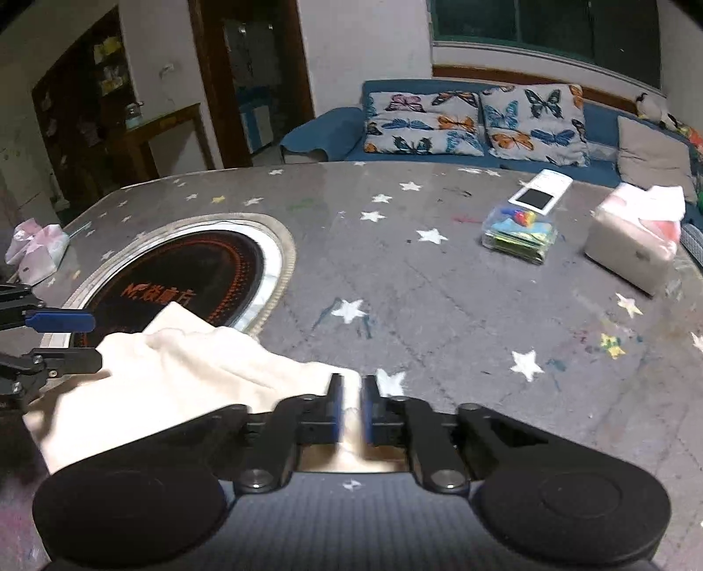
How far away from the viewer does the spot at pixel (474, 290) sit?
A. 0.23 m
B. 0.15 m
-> A
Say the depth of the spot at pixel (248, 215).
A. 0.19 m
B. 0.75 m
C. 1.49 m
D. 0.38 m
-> D
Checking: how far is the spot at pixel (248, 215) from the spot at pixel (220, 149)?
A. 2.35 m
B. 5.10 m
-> A
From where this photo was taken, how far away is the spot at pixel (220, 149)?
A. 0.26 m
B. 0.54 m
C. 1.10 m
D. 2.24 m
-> D
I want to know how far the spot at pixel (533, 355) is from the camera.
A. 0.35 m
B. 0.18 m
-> B
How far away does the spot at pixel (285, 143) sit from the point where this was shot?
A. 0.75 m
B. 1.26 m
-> B
